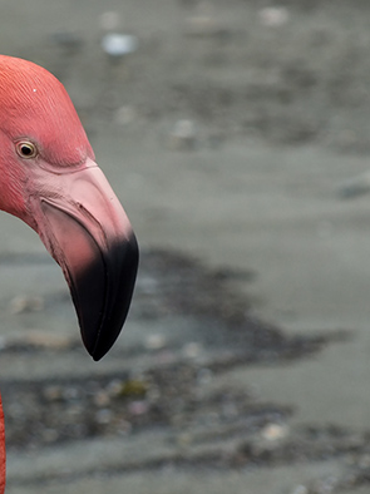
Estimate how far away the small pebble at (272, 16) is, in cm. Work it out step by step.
Endpoints: (258, 15), (289, 15)
Physical span ≈ 5.7 cm
Span in pixels = 289 − 258 = 31 px
Focal length ≈ 8250 px
Distance = focal length × physical span / span in pixels = 8250 × 5.7 / 31 = 1516.9 cm
